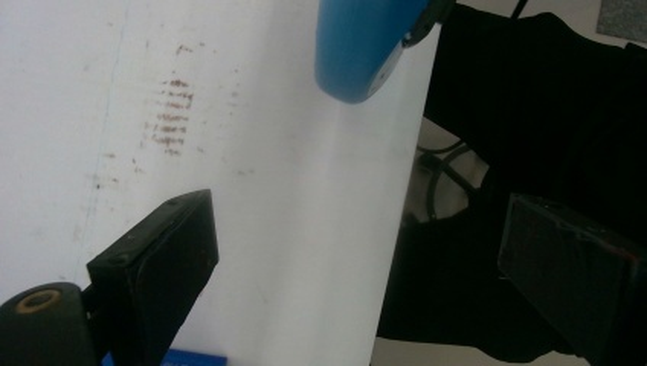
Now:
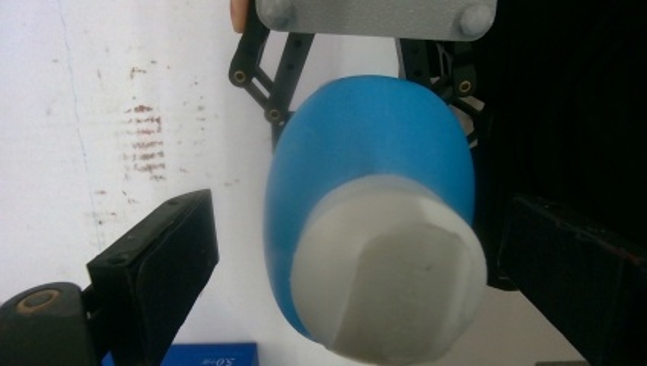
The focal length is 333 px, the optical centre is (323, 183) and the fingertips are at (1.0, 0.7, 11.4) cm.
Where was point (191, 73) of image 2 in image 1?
[234, 61]
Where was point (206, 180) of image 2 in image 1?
[221, 165]
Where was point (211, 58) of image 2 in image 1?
[255, 52]
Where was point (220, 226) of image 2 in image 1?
[221, 224]
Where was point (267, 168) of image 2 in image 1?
[285, 165]
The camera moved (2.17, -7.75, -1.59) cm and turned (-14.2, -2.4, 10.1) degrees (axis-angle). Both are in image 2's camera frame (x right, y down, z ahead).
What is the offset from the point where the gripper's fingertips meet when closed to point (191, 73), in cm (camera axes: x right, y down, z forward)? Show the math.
Match in image 1: (234, 61)
Lens distortion: small
Without the rotation = (234, 61) rotated by (14.2, 2.4, -10.1) degrees = (208, -22)
Parallax in y = -22 - 73 = -95 px
Pixels from centre = -22 - 183 = -205 px
Depth = (focal length × move down - pixels from centre × move ahead) / parallax = (333 × (-7.75) - (-205) × (-1.59)) / (-95) = (-2580.75 - 325.95) / (-95) = -2906.7 / (-95) = 30.6 cm
Right of the camera = (x - centre x) × depth / focal length = (191 - 323) × 30.6 / 333 = -12.1 cm
Down from the camera = (y - centre y) × depth / focal length = (73 - 183) × 30.6 / 333 = -10.1 cm
From the fingertips = (right, down, depth) - fingertips = (-12.1, -10.1, 30.6) - (1.0, 0.7, 11.4) = (-13.1, -10.8, 19.2) cm
Between the fingers? no
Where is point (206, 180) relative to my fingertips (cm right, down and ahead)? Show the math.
Match in image 1: (221, 165)
Lens distortion: small
Without the rotation = (221, 165) rotated by (14.2, 2.4, -10.1) degrees = (223, 98)
Parallax in y = 98 - 180 = -82 px
Pixels from centre = 98 - 183 = -85 px
Depth = (focal length × move down - pixels from centre × move ahead) / parallax = (333 × (-7.75) - (-85) × (-1.59)) / (-82) = (-2580.75 - 135.15) / (-82) = -2715.9 / (-82) = 33.1 cm
Right of the camera = (x - centre x) × depth / focal length = (206 - 323) × 33.1 / 333 = -11.6 cm
Down from the camera = (y - centre y) × depth / focal length = (180 - 183) × 33.1 / 333 = -0.3 cm
From the fingertips = (right, down, depth) - fingertips = (-11.6, -0.3, 33.1) - (1.0, 0.7, 11.4) = (-12.6, -1.0, 21.7) cm
Between the fingers? no
